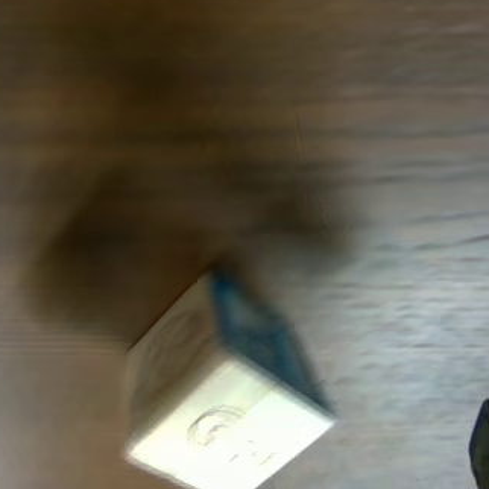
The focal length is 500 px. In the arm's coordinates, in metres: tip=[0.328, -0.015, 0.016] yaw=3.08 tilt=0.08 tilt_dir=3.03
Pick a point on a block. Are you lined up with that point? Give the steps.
Block: at (230, 410)
Going straight down, the gripper lands at: (193, 440)
Error right in the image ≈ 0.006 m
Error up in the image ≈ 0.010 m
Image right, in the arm's axes = (cos(yaw), sin(yaw)) = (cos(3.08), sin(3.08)) = (-0.998, 0.062)
Image up, in the arm's axes = (-sin(yaw), cos(yaw)) = (-0.062, -0.998)
Move = error right · image right + error up · image up = 0.006 · (-0.998, 0.062) + 0.010 · (-0.062, -0.998) = (-0.007, -0.010) m
Target = tip + move = (0.328, -0.015) + (-0.007, -0.010) = (0.321, -0.025) m
Length of the move = √((-0.007)² + (-0.010)²) = 0.012 m
Lined up (within 0.02 m)? 0.012 < 0.02, so yes
